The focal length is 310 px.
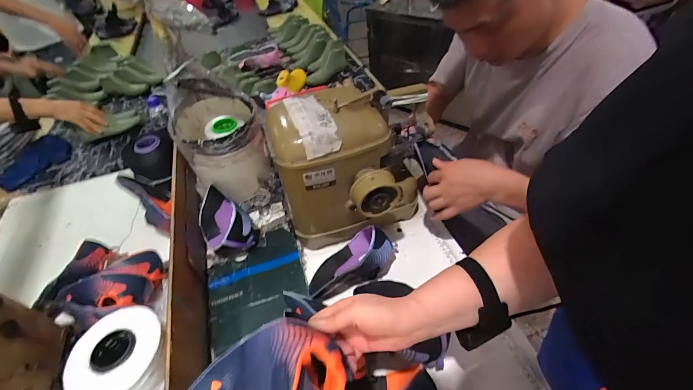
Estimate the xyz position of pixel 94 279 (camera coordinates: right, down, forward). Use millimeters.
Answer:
(-479, 161, 598)

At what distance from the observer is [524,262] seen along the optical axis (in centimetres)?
36.9

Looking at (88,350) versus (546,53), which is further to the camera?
(546,53)

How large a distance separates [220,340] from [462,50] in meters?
0.885

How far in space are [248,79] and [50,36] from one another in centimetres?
154.0

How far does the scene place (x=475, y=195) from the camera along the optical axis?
0.564 m

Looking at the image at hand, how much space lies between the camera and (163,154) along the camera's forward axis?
0.855 meters

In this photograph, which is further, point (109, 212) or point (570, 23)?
point (109, 212)

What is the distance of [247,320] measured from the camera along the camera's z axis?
0.607 m

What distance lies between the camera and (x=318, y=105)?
1.884 feet

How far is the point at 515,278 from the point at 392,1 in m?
2.046

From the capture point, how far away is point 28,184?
39.95 inches

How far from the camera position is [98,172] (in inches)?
40.76

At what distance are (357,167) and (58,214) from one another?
89.3 centimetres

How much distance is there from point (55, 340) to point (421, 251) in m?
0.689

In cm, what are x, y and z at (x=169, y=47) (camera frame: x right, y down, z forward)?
(-39.6, -32.9, 70.1)

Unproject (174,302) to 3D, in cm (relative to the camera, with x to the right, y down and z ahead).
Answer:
(-27.9, 17.4, 51.1)

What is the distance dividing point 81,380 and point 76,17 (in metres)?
2.578

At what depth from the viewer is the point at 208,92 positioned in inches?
32.77

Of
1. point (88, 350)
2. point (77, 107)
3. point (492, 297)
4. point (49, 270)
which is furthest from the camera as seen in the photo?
point (77, 107)

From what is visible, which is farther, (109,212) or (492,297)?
(109,212)

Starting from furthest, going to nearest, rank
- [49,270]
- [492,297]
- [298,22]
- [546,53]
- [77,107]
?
[298,22]
[77,107]
[49,270]
[546,53]
[492,297]

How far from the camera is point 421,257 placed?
2.212ft
